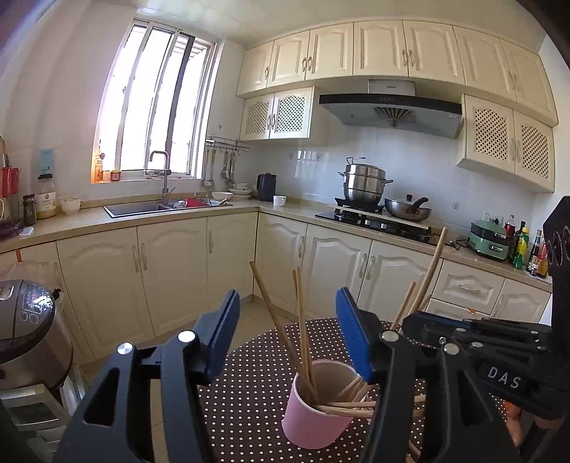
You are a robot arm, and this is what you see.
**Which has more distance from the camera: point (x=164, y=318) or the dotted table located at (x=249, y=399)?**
point (x=164, y=318)

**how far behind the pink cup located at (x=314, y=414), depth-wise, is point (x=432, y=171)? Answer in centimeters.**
114.2

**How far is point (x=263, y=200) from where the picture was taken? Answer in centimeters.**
187.5

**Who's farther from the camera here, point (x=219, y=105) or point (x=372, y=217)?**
point (x=219, y=105)

